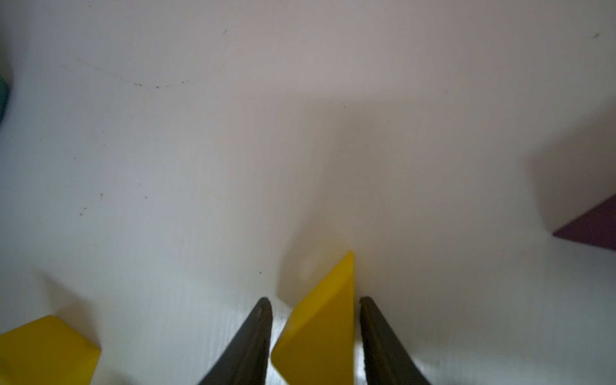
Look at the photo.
What's the camera depth reading for the surface at (97, 214)?
A. 11.7 cm B. 18.1 cm
Answer: A. 11.7 cm
Compute the norm of the vector from the surface at (114, 14) to the surface at (281, 289).
A. 40.2 cm B. 25.9 cm C. 16.7 cm D. 10.7 cm
Answer: C. 16.7 cm
How far off is the surface at (323, 238) from whoever took this picture?
A. 10.0 cm B. 6.1 cm
Answer: A. 10.0 cm
